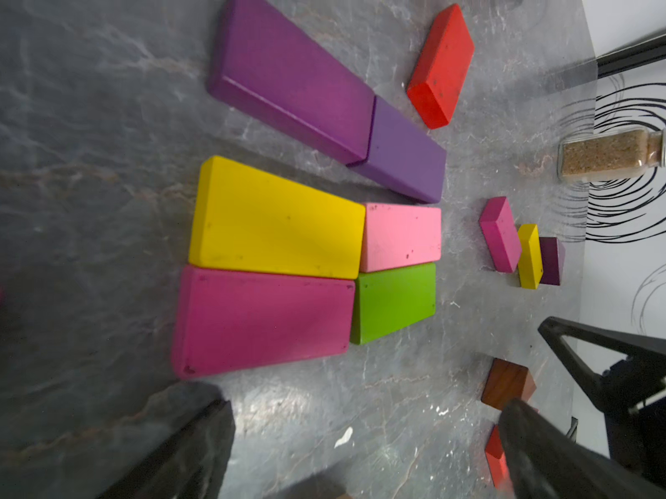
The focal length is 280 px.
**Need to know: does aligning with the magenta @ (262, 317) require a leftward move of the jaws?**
yes

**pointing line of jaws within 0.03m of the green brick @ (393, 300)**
yes

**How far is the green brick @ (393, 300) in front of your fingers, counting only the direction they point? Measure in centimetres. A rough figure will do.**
around 5cm

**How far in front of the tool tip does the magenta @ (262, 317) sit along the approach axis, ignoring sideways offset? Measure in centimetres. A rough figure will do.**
around 1cm

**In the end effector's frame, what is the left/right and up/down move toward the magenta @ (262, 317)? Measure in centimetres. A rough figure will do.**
3cm to the left and 3cm up

